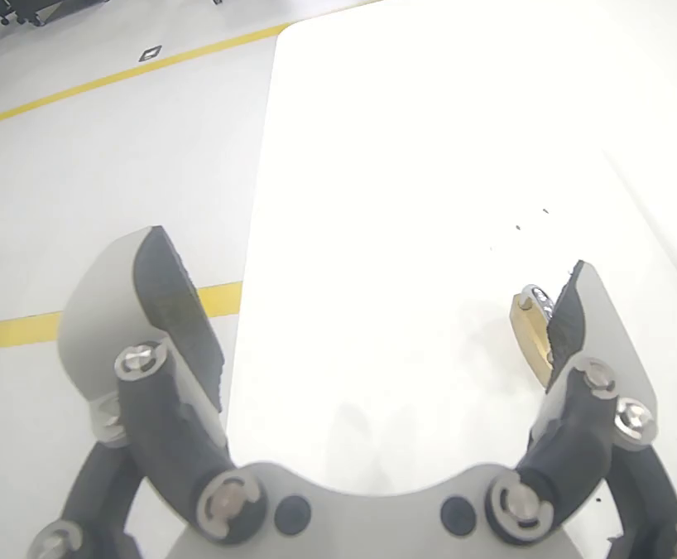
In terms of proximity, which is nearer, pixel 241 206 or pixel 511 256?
pixel 511 256

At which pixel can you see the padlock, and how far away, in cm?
(528, 329), 20.6 cm

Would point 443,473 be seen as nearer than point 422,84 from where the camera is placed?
Yes

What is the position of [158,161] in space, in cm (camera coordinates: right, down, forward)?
(-72.3, -47.6, 162.0)

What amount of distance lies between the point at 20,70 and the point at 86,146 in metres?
1.51

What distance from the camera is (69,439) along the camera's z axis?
1.17m

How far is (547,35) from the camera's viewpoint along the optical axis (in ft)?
1.11

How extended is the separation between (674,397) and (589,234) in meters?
0.11

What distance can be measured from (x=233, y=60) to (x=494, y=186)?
6.374ft

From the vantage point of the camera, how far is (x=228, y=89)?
172.3 cm

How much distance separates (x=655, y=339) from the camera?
204mm

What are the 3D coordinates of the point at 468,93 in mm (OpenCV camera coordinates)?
(116, -168, 334)

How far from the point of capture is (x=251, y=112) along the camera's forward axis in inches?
62.52

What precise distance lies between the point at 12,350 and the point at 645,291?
1741 mm

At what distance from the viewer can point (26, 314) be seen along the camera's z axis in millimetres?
1461

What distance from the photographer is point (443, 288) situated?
0.855ft

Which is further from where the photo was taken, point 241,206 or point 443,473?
point 241,206

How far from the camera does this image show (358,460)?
9.25 inches
